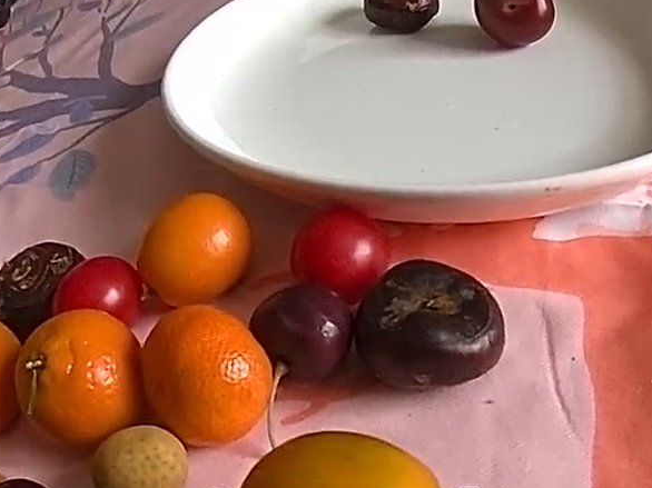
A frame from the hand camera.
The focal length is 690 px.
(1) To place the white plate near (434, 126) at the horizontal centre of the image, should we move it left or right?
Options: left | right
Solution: left
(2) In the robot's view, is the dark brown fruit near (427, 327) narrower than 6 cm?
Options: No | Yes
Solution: Yes
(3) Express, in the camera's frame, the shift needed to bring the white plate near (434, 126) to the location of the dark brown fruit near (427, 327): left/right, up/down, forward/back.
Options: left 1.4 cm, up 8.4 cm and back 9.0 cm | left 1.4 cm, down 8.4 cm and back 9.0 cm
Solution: left 1.4 cm, down 8.4 cm and back 9.0 cm
